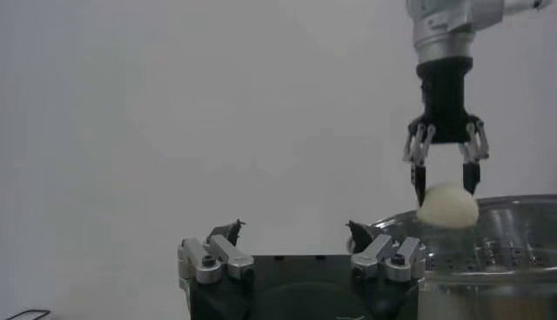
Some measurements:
Between the surface at [54, 241] and the pot near [514, 235], the nearer to the camera turns out to be the pot near [514, 235].
The bun near [447, 208] lies at roughly thirty-five centimetres from the camera.
From the look of it, the surface at [98, 284] is fifty-nine centimetres from the camera.
The direct distance between the surface at [90, 186] and the bun near [447, 208] works out to sixty-four centimetres.
Of the surface at [330, 193] and the surface at [418, 163], the lower depth value goes to the surface at [418, 163].
The depth at the surface at [90, 186] is fifty-eight centimetres.
